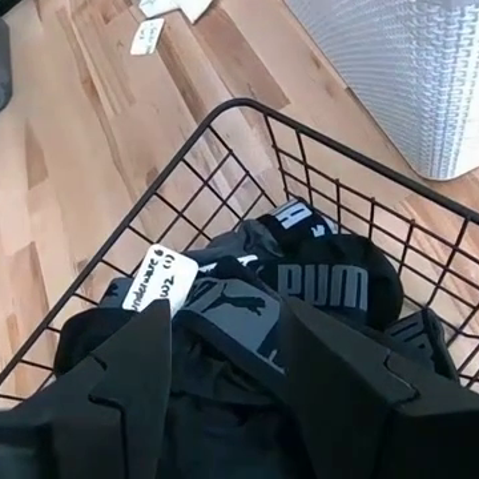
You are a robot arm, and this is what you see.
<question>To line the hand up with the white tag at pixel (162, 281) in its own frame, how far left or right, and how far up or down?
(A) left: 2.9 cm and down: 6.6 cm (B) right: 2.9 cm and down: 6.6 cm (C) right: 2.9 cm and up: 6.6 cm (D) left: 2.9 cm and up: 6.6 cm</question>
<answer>(A)</answer>
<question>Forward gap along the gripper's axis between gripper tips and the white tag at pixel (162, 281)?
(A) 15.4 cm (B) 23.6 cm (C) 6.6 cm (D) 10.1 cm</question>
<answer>(A)</answer>
